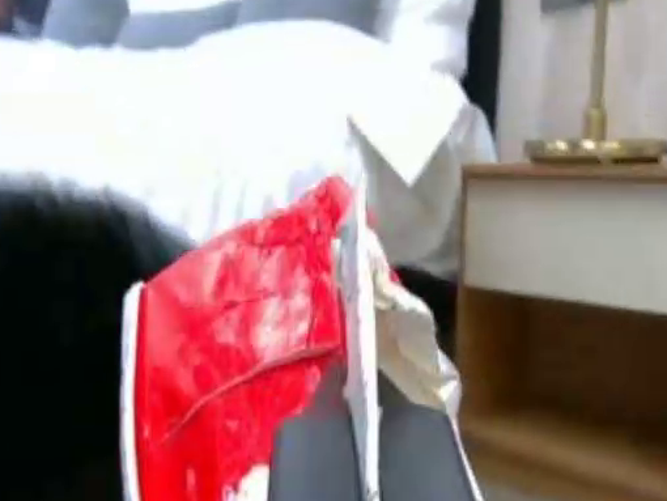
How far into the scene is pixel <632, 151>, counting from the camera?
41.5 inches
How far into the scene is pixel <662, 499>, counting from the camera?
39.1 inches
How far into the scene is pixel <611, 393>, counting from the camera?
50.3 inches
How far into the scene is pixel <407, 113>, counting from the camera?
37.4 inches
